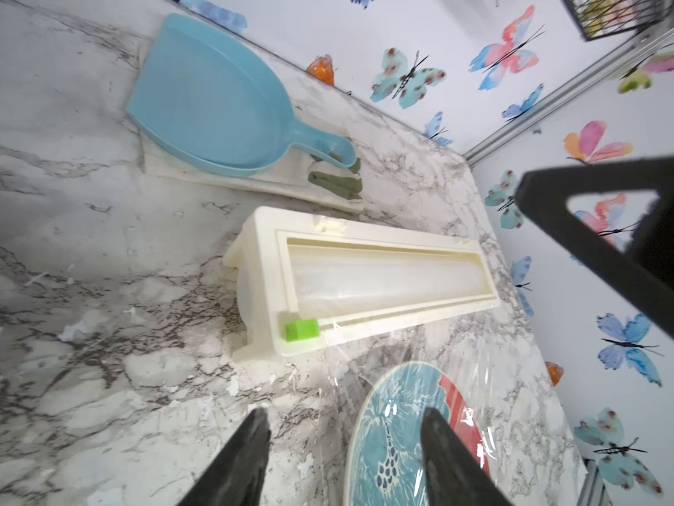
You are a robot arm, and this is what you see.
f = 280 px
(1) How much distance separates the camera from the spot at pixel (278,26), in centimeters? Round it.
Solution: 37 centimeters.
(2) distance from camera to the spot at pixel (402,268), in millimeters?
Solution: 271 millimeters.
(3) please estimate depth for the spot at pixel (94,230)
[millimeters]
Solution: 191 millimeters.
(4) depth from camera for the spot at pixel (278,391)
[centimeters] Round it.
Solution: 23 centimeters.
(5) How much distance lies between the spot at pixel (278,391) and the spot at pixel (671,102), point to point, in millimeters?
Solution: 856 millimeters.
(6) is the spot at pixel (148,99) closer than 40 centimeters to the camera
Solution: Yep.
